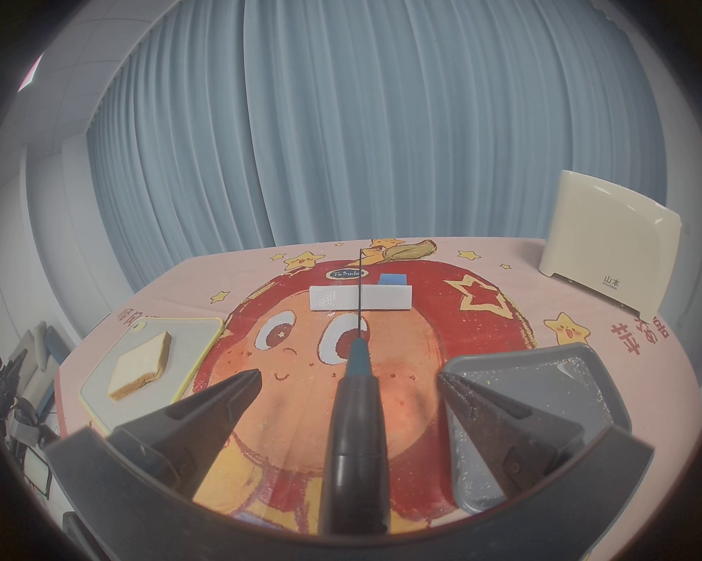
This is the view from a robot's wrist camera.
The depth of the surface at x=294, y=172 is 816mm.
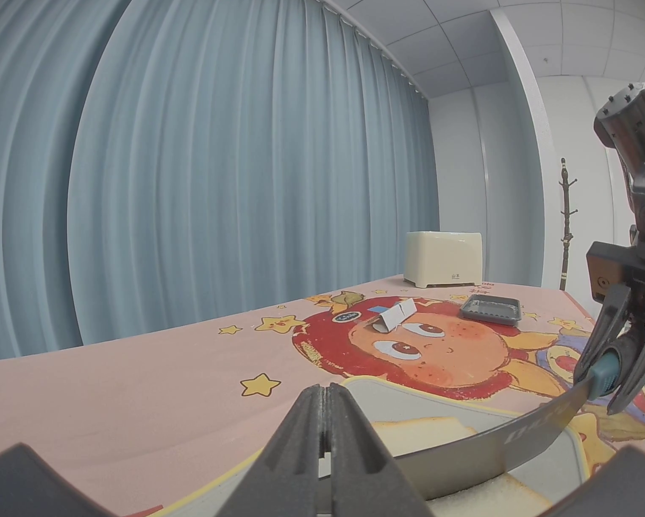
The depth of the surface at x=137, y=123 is 567mm.
